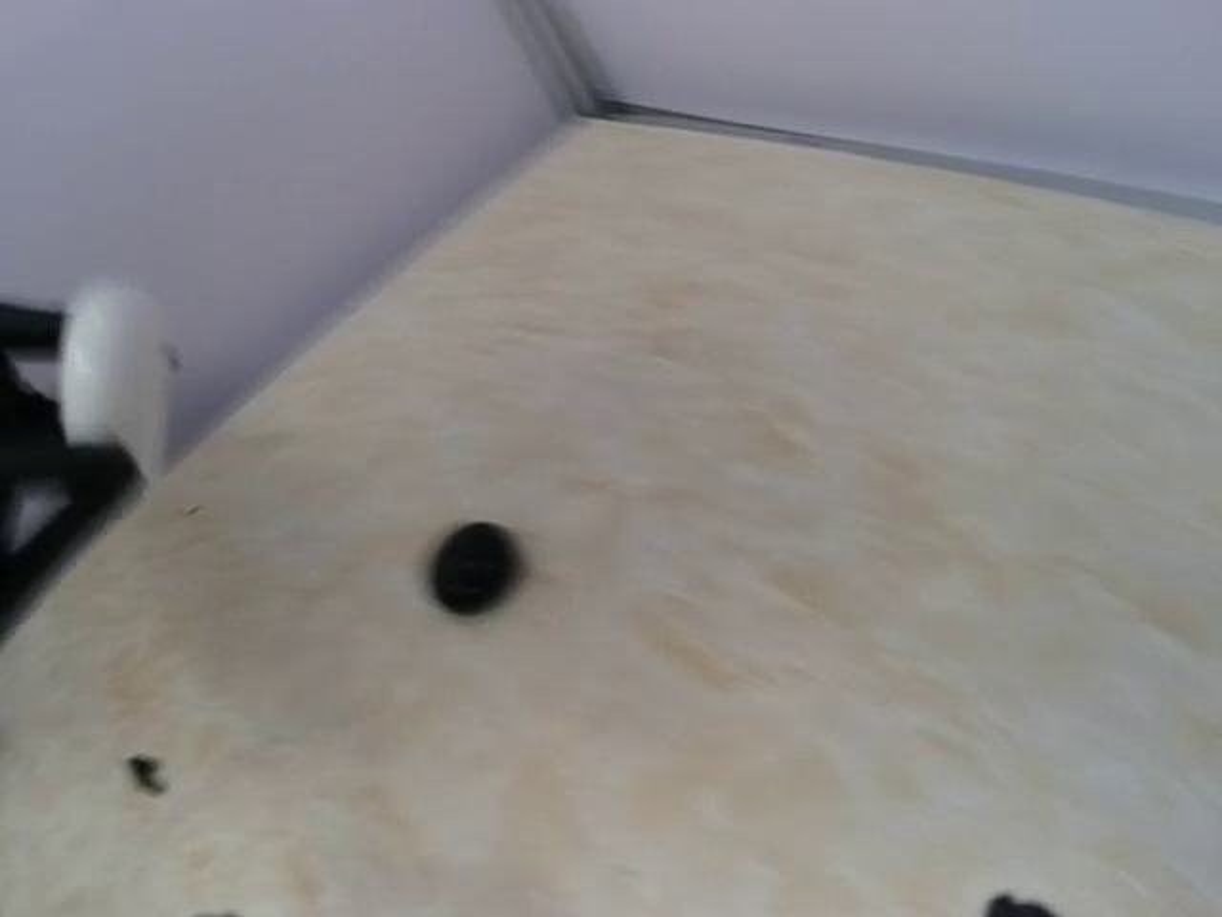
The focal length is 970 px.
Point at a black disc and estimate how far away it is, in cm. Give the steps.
Position in the image: (478, 564)
Edge pixels: (440, 603), (509, 534)
Size in pixels = sqrt((509 - 440)**2 + (603 - 534)**2) = 98 px
Real size ~ 4.7 cm
Depth = focal length * real size / size in pixels = 970 * 4.7 / 98 = 46.5 cm
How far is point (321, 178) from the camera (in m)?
0.791
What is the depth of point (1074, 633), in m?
0.325
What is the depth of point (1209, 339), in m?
0.381
